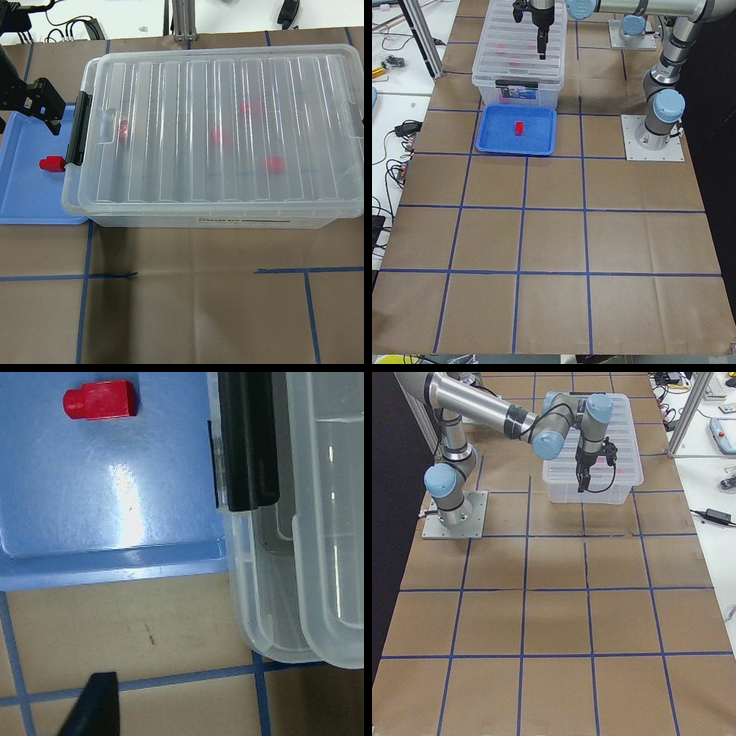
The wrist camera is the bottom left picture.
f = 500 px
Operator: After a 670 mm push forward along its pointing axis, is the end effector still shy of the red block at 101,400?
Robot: No.
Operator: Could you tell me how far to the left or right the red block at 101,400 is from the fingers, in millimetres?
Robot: Approximately 127 mm to the left.
